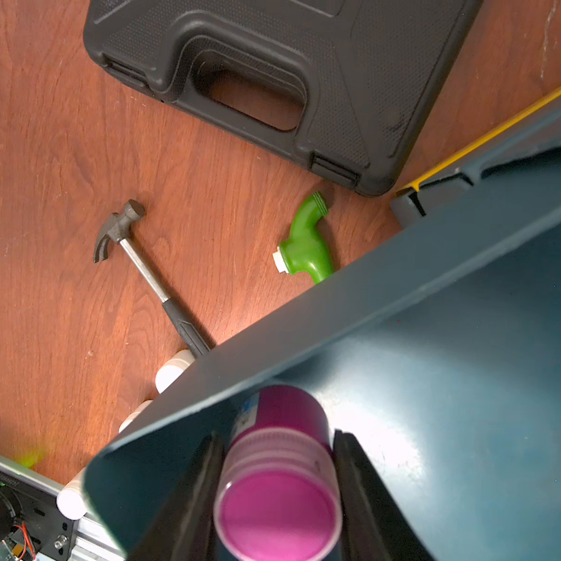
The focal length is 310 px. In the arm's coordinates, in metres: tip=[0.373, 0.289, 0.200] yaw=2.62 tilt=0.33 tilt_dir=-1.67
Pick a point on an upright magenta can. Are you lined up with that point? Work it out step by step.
Upright magenta can: at (279, 515)
Spot straight below the gripper: (285, 456)
Offset right in the image ~ 0.002 m
Offset up in the image ~ 0.007 m, ignoring height (the point only appears below the landing spot because of the viewpoint)
Image right, in the arm's axes = (cos(yaw), sin(yaw)) = (cos(2.62), sin(2.62)) = (-0.867, 0.498)
Image up, in the arm's axes = (-sin(yaw), cos(yaw)) = (-0.498, -0.867)
Move = offset right * image right + offset up * image up = 0.002 * (-0.867, 0.498) + 0.007 * (-0.498, -0.867) = (-0.005, -0.005) m
Target = tip + move = (0.373, 0.289) + (-0.005, -0.005) = (0.368, 0.284) m
Distance to move = sqrt((-0.005)**2 + (-0.005)**2) = 0.007 m
Lined up (within 0.02 m)? 0.007 < 0.02, so yes
